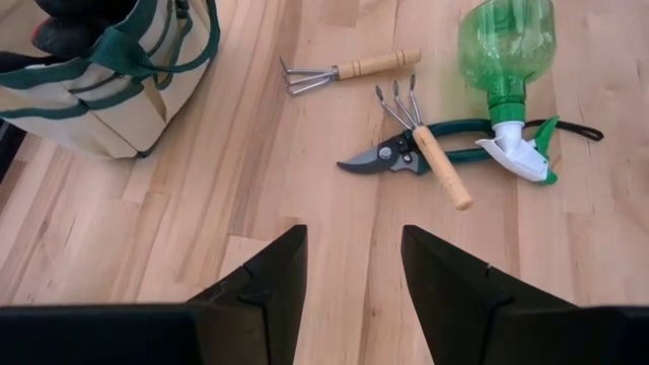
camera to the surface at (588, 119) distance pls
349 mm
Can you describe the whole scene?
A black two-fingered gripper reaches in from the bottom of the view over a light wooden surface. Gardening tools and a spray bottle lie toward the top right, with two of the tools overlapping. A cream fabric bag with green trim sits at the top left.
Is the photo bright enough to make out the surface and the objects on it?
Yes, the scene is brightly lit and the objects are easy to make out.
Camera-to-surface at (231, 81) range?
375 mm
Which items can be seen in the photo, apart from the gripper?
There is a cream and green fabric bag with dark items in it, two small hand rakes, a pair of pruning shears and a green spray bottle.
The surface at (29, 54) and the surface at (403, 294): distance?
388 mm
